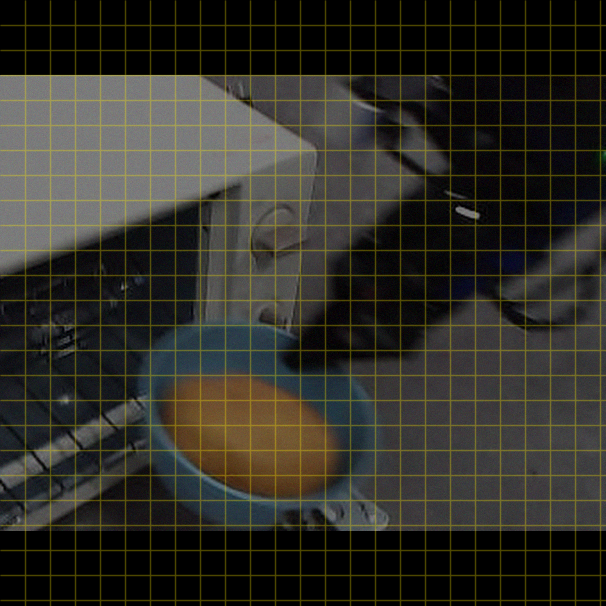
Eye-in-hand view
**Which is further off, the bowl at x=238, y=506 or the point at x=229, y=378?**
The point at x=229, y=378.

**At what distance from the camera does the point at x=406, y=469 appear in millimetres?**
581 mm.

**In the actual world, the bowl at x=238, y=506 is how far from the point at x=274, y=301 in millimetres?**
216 mm.

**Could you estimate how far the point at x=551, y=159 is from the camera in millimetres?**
349 mm.

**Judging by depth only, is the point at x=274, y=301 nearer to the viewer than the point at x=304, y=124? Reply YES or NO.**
YES.

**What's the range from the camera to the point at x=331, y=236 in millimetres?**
810 mm.

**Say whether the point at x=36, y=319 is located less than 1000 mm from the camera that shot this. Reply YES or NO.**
YES.

